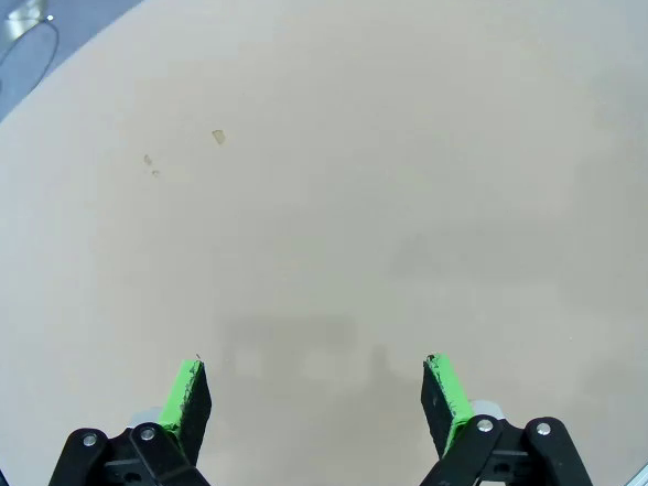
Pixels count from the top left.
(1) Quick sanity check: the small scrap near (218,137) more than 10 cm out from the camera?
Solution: yep
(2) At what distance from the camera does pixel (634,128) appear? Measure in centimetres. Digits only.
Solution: 23.4
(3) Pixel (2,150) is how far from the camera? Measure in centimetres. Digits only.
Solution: 31.2
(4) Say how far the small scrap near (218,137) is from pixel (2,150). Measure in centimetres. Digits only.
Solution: 26.3
